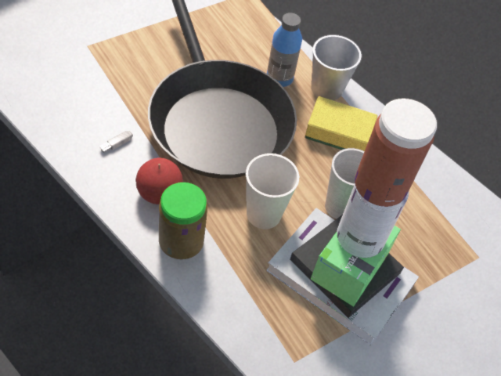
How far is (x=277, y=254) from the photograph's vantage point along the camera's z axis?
1.066 metres

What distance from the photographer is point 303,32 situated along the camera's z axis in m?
2.700

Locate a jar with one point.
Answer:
(182, 220)

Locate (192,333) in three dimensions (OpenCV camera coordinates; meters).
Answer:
(-0.155, 0.392, 1.982)

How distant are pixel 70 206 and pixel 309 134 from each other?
1009 millimetres

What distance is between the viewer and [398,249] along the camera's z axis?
1122 mm

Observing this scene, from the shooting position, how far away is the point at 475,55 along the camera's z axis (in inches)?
107.42

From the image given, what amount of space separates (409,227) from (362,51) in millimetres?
1636

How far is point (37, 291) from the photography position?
2003 mm

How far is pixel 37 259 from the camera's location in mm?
2058

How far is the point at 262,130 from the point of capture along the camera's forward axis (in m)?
1.223

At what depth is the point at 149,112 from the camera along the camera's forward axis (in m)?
1.166

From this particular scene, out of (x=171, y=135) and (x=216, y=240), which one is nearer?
(x=216, y=240)

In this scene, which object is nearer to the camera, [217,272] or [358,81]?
[217,272]

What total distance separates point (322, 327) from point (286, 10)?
6.324 ft

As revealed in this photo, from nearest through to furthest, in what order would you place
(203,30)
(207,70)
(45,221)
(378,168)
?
1. (378,168)
2. (207,70)
3. (203,30)
4. (45,221)

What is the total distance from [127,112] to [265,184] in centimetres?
27.7

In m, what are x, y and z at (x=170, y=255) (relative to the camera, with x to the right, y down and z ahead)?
(-0.116, 0.098, 1.063)

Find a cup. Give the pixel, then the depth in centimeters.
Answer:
[269,182], 111.2 centimeters
